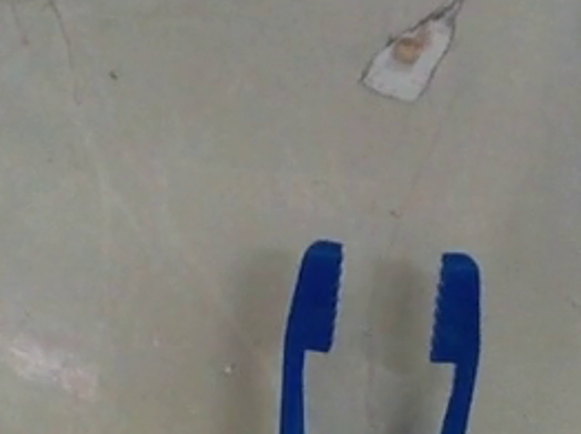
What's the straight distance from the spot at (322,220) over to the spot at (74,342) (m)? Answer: 0.027 meters.
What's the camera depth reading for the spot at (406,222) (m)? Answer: 0.082 meters.
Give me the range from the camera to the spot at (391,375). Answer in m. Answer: 0.085 meters.
